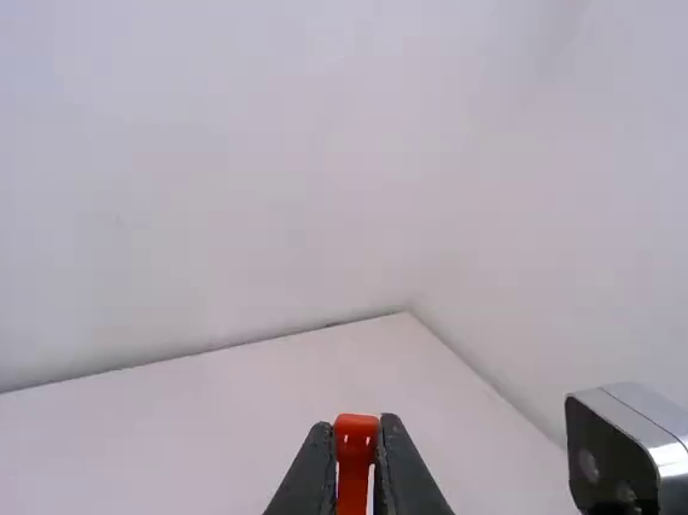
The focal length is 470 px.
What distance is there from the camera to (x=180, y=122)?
46.4 centimetres

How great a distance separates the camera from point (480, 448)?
0.748 m

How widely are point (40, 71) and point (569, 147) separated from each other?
31.10 inches

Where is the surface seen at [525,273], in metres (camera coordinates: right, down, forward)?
(0.349, 0.030, 0.896)

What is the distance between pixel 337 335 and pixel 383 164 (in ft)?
1.034

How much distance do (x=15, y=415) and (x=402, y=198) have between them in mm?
607

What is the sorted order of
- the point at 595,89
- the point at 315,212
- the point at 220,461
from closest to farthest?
the point at 220,461 → the point at 315,212 → the point at 595,89

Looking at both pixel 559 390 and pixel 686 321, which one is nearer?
pixel 686 321

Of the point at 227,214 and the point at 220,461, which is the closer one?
the point at 220,461

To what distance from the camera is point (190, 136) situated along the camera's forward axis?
479mm

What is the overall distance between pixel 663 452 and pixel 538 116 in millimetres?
861

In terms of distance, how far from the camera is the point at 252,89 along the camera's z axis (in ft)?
1.632

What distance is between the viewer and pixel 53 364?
0.516m

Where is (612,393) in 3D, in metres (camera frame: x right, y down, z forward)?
(0.085, 0.043, 0.144)

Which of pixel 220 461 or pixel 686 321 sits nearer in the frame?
pixel 220 461

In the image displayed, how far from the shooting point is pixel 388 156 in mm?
717

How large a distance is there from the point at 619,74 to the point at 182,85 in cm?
71.2

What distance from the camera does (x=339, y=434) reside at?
0.083 m

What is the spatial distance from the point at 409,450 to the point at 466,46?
72.2 cm

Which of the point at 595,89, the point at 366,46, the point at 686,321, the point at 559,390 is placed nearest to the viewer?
the point at 366,46

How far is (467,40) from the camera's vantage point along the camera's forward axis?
26.96 inches

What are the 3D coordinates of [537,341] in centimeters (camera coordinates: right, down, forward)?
(37.0, 16.1, 88.4)

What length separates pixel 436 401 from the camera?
0.806m
